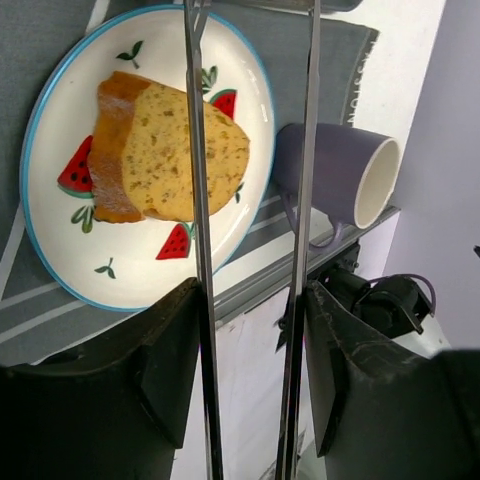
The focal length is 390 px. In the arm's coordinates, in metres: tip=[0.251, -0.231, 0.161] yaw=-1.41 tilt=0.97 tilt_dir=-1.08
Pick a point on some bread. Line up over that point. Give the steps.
Bread: pixel (139, 160)
Going straight down, the gripper lands at: (59, 189)
Gap right in the picture ~ 0.039 m
Gap up in the picture ~ 0.009 m
Picture right, in the arm's axes = (cos(yaw), sin(yaw)) = (cos(-1.41), sin(-1.41)) = (0.160, -0.987)
Picture up, in the arm's axes = (-sin(yaw), cos(yaw)) = (0.987, 0.160)
Move = gap right * picture right + gap up * picture up = 0.039 * (0.160, -0.987) + 0.009 * (0.987, 0.160) = (0.015, -0.037) m
Goal = tip + move = (0.251, -0.231) + (0.015, -0.037) = (0.266, -0.268) m
Length of the move = sqrt(0.015**2 + (-0.037)**2) = 0.040 m
Already lined up (within 0.02 m)? 0.040 >= 0.02, so no
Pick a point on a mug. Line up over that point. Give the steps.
Mug: pixel (357, 162)
Going straight down, the gripper lands at: (59, 189)
Gap right in the picture ~ 0.196 m
Gap up in the picture ~ -0.031 m (measured parallel to the ground, though from here the point appears above the landing spot)
Picture right, in the arm's axes = (cos(yaw), sin(yaw)) = (cos(-1.41), sin(-1.41)) = (0.160, -0.987)
Picture up, in the arm's axes = (-sin(yaw), cos(yaw)) = (0.987, 0.160)
Move = gap right * picture right + gap up * picture up = 0.196 * (0.160, -0.987) + (-0.031) * (0.987, 0.160) = (0.001, -0.198) m
Goal = tip + move = (0.251, -0.231) + (0.001, -0.198) = (0.252, -0.429) m
Length of the move = sqrt(0.001**2 + (-0.198)**2) = 0.198 m
Already lined up (within 0.02 m)? 0.198 >= 0.02, so no
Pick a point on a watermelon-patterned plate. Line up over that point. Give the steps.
Watermelon-patterned plate: pixel (119, 267)
Going straight down, the gripper lands at: (59, 189)
Gap right in the picture ~ 0.023 m
Gap up in the picture ~ -0.072 m
Picture right, in the arm's axes = (cos(yaw), sin(yaw)) = (cos(-1.41), sin(-1.41)) = (0.160, -0.987)
Picture up, in the arm's axes = (-sin(yaw), cos(yaw)) = (0.987, 0.160)
Move = gap right * picture right + gap up * picture up = 0.023 * (0.160, -0.987) + (-0.072) * (0.987, 0.160) = (-0.067, -0.034) m
Goal = tip + move = (0.251, -0.231) + (-0.067, -0.034) = (0.184, -0.265) m
Length of the move = sqrt((-0.067)**2 + (-0.034)**2) = 0.075 m
Already lined up (within 0.02 m)? 0.075 >= 0.02, so no
